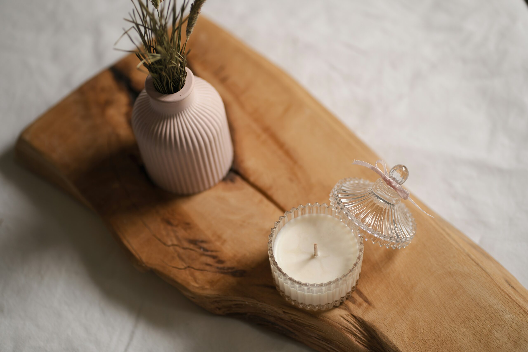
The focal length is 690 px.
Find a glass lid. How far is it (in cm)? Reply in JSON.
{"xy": [377, 206], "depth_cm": 58.3}
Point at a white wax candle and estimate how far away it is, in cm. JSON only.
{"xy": [303, 249], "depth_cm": 57.2}
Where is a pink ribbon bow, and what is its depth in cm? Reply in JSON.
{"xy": [389, 181], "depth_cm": 56.2}
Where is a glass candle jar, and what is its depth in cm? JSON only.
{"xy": [316, 289], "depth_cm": 54.6}
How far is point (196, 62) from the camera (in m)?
0.73
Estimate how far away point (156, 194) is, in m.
0.65
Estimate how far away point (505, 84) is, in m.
0.76
